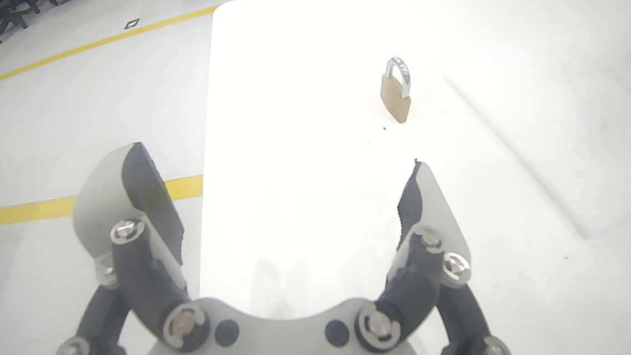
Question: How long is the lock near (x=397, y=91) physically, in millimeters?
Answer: 64 mm

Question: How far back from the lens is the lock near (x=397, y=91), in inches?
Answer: 10.2 in

